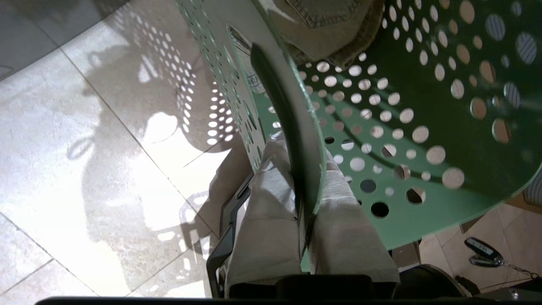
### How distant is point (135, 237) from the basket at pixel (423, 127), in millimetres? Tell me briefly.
Somewhere around 742 millimeters.

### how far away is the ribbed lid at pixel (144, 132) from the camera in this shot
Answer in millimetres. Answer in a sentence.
I can't tell, because I don't see any ribbed lid.

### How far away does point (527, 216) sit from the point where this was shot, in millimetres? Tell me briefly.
Looks like 1270 millimeters.

